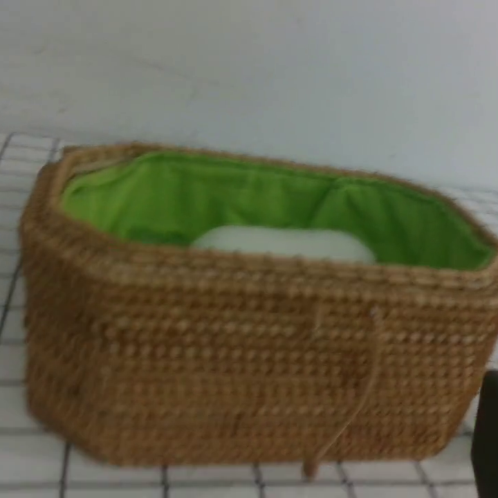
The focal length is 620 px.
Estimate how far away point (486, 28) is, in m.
0.794
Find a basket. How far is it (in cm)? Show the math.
Pixel: (261, 360)
Endpoints: (26, 294), (496, 340)
Span in pixels = √((496 − 26)² + (340 − 294)²) = 472 px
Physical span ≈ 23.4 cm
Depth = focal length × physical span / span in pixels = 620 × 23.4 / 472 = 30.7 cm
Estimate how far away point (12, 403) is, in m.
0.338
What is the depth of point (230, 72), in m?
0.750
